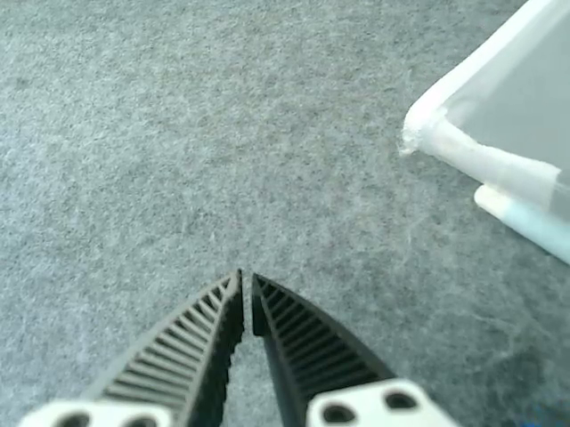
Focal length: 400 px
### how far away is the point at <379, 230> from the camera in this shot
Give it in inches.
Looks like 7.0 in.

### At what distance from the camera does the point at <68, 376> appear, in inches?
Close to 8.0 in.

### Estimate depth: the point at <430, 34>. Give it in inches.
The depth is 8.9 in.

